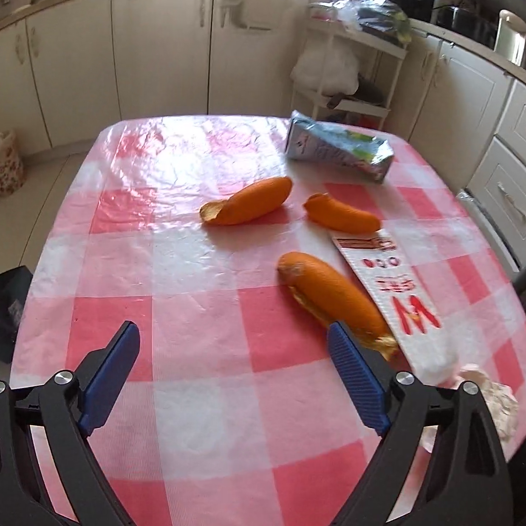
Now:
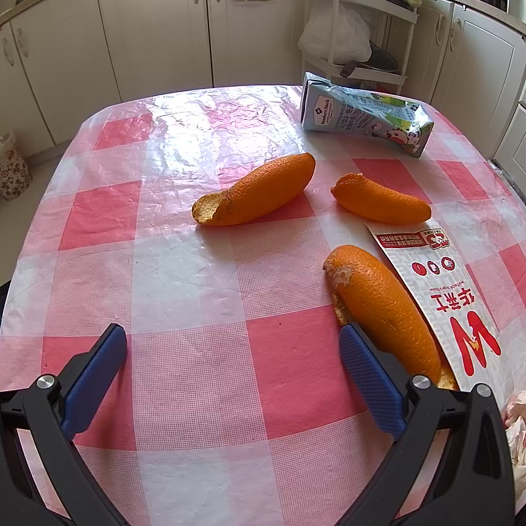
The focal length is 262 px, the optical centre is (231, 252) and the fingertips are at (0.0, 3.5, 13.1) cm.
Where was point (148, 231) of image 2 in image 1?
[165, 225]
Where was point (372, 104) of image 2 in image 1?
[344, 139]
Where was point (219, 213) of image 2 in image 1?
[220, 216]
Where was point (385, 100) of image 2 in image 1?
[356, 135]
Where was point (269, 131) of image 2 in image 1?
[259, 157]
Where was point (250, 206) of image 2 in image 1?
[242, 213]
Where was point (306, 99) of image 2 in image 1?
[291, 134]
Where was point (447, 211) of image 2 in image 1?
[400, 226]
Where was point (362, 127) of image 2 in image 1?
[334, 157]
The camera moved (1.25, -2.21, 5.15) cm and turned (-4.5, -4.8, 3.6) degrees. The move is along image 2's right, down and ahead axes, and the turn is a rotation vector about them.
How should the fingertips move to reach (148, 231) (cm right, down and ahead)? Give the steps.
Same point in image 1: (165, 225)
Lens distortion: small
Without the rotation = (165, 225) rotated by (4.5, 4.8, -3.6) degrees = (185, 208)
Shift in x = 185 − 148 = 37 px
Pixels from centre = 185 − 231 = -46 px
Depth = (focal length × move right − pixels from centre × move ahead) ÷ shift = (262 × 1.25 − (-46) × 5.15) ÷ 37 = (327.5 − (-236.9)) ÷ 37 = 564.4 ÷ 37 = 15.3 cm
Right of the camera ≈ -5.0 cm
Down from the camera ≈ -1.3 cm
From the fingertips = (right, down, depth) − fingertips = (-5.0, -1.3, 15.3) − (0.0, 3.5, 13.1) = (-5.0, -4.8, 2.2) cm
Between the fingers? no
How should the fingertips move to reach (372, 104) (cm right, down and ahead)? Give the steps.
Same point in image 1: (344, 139)
Lens distortion: too large to triangulate
Depth ≈ 18.5 cm
Right of the camera ≈ 12.8 cm
Down from the camera ≈ -13.5 cm
From the fingertips = (right, down, depth) − fingertips = (12.8, -13.5, 18.5) − (0.0, 3.5, 13.1) = (12.8, -17.0, 5.4) cm
Between the fingers? no
